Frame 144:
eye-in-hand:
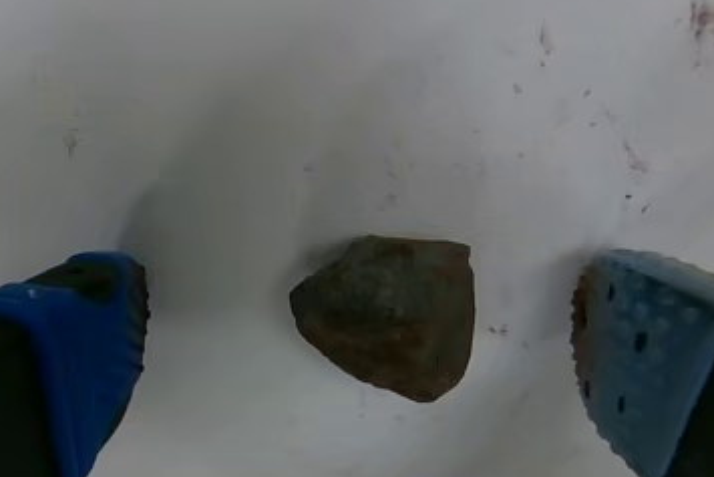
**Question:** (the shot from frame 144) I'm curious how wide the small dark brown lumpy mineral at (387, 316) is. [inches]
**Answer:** 1.0 inches

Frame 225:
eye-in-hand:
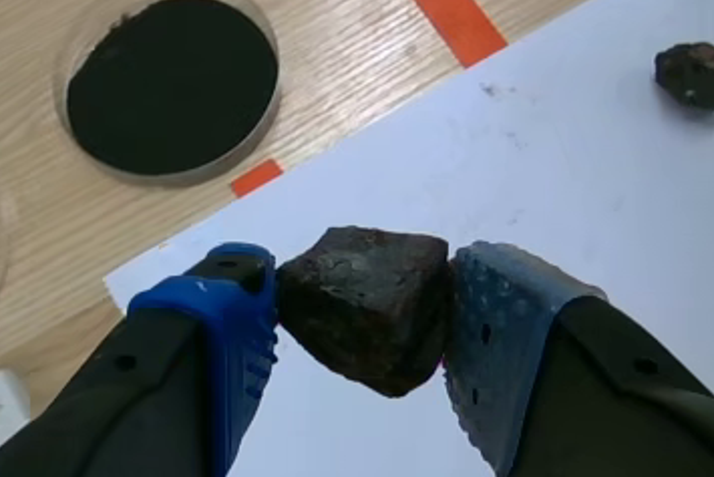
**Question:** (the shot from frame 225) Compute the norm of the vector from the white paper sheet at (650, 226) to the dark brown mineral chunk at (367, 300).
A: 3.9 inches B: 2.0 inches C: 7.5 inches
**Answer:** C: 7.5 inches

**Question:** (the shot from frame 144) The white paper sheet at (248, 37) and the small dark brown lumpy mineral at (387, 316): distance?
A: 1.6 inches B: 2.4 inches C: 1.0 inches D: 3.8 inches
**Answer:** A: 1.6 inches

